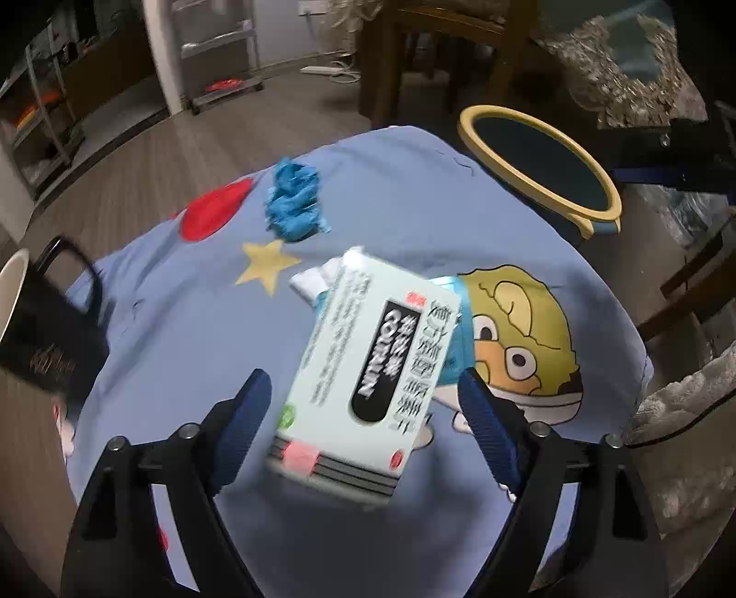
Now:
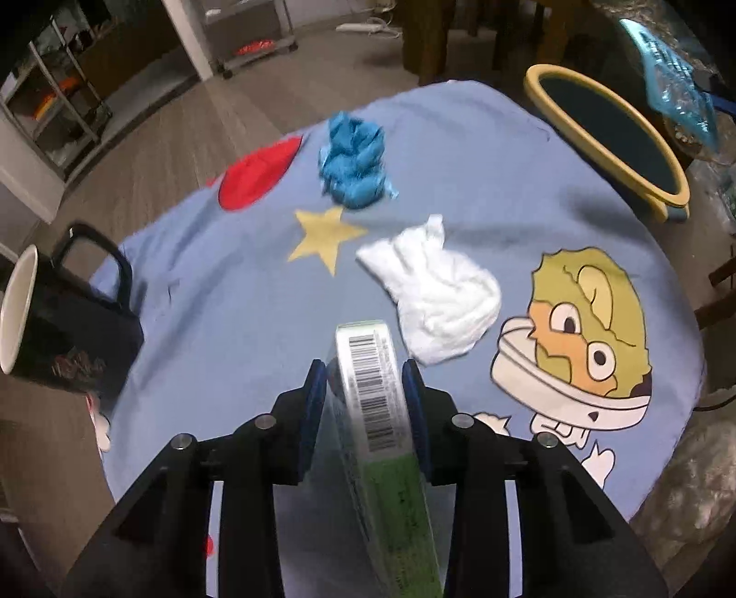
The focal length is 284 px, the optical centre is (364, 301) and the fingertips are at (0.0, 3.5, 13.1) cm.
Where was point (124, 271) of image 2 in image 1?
[97, 286]
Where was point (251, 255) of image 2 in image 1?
[204, 279]
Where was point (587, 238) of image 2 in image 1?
[503, 258]
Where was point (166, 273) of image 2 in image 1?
[132, 292]
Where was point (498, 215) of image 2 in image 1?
[416, 243]
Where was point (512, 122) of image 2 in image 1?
[439, 161]
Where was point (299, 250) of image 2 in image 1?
[244, 276]
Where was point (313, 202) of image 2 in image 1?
[259, 235]
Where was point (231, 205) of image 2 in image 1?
[190, 236]
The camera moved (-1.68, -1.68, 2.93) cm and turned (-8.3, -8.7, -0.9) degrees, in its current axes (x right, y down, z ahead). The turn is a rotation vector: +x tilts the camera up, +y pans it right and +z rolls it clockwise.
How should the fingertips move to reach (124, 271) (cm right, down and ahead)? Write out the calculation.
Match in image 1: (97, 286)
Lens distortion: too large to triangulate
Depth ≈ 15.0 cm
Right of the camera ≈ -17.4 cm
Down from the camera ≈ -2.2 cm
From the fingertips = (right, down, depth) - fingertips = (-17.4, -2.2, 15.0) - (0.0, 3.5, 13.1) = (-17.4, -5.7, 1.9) cm
Is that point where the fingertips would close? no
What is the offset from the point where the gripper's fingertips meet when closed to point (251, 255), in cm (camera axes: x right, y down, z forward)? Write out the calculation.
Match in image 1: (204, 279)
Lens distortion: noticeable, but triangulation still works here
With the camera's turn undone = (204, 279) rotated by (8.3, 8.7, 0.9) degrees = (255, 238)
Parallax in y = 238 - 255 = -17 px
Pixels from centre = 238 - 301 = -63 px
Depth = (focal length × move down - pixels from centre × move ahead) / parallax = (284 × (-1.68) - (-63) × 2.93) / (-17) = (-477.12 - (-184.59)) / (-17) = -292.53 / (-17) = 17.2 cm
Right of the camera ≈ -7.4 cm
Down from the camera ≈ -3.0 cm
From the fingertips = (right, down, depth) - fingertips = (-7.4, -3.0, 17.2) - (0.0, 3.5, 13.1) = (-7.4, -6.5, 4.1) cm
Is that point where the fingertips would close? no
